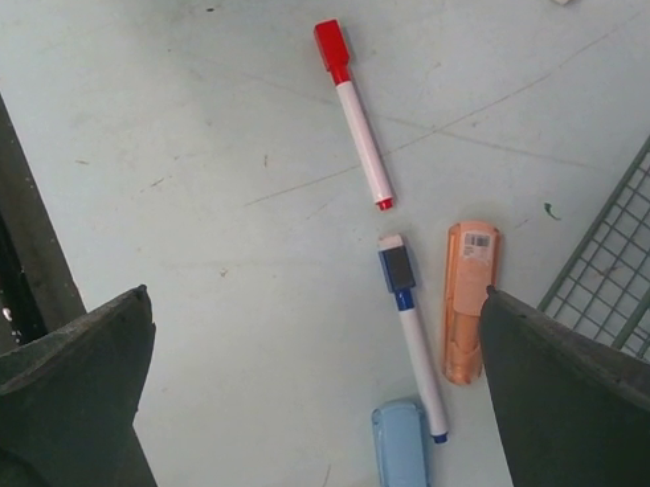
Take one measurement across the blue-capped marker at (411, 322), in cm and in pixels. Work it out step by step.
True size ≈ 11.0 cm
Endpoints: (388, 235), (444, 441)
Apparent size = sqrt((444 - 388)^2 + (441 - 235)^2) = 213 px
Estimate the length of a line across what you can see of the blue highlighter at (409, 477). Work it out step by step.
True size ≈ 2.4 cm
Endpoints: (381, 481), (428, 475)
Apparent size = sqrt((428 - 381)^2 + (481 - 475)^2) = 47 px
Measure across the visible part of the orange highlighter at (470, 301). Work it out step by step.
True size ≈ 8.5 cm
Endpoints: (464, 384), (476, 221)
Apparent size = sqrt((476 - 464)^2 + (384 - 221)^2) = 163 px
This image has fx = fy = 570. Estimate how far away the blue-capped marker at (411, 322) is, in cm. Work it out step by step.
Distance = focal length * true size / apparent size = 570 * 11.0 / 213 = 29.4 cm
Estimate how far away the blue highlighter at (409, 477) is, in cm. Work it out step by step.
Distance = focal length * true size / apparent size = 570 * 2.4 / 47 = 29.1 cm
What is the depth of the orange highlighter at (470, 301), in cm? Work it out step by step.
Distance = focal length * true size / apparent size = 570 * 8.5 / 163 = 29.7 cm
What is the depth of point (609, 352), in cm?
10.1
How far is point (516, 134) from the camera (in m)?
0.32
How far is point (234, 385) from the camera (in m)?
0.29
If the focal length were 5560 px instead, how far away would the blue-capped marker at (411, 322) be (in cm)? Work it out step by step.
Distance = focal length * true size / apparent size = 5560 * 11.0 / 213 = 287.1 cm
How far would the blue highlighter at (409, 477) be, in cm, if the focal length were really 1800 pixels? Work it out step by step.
Distance = focal length * true size / apparent size = 1800 * 2.4 / 47 = 91.9 cm
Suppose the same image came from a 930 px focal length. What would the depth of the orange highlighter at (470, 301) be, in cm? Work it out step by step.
Distance = focal length * true size / apparent size = 930 * 8.5 / 163 = 48.5 cm
